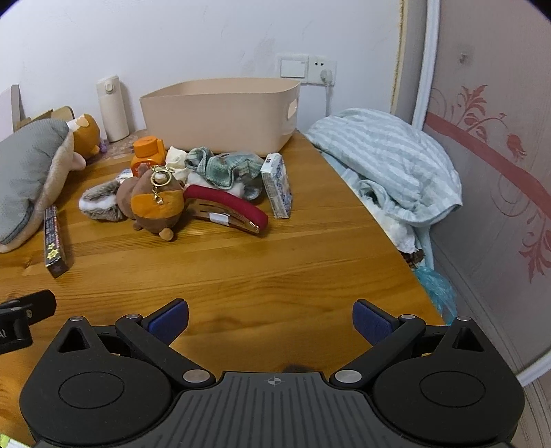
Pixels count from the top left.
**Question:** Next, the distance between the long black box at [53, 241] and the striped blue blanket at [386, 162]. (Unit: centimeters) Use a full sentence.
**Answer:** Between the long black box at [53, 241] and the striped blue blanket at [386, 162], the distance is 53.7 cm.

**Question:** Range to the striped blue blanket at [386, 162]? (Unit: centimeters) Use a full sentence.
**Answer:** The z-distance from the camera to the striped blue blanket at [386, 162] is 42.2 cm.

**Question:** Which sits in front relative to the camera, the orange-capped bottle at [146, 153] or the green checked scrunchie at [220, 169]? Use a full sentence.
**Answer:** Of the two, the orange-capped bottle at [146, 153] and the green checked scrunchie at [220, 169], the one nearest the camera is the green checked scrunchie.

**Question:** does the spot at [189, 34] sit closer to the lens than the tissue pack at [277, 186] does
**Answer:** no

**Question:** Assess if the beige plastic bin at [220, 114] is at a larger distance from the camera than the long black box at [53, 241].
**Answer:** yes

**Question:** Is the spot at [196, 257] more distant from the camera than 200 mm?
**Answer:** yes

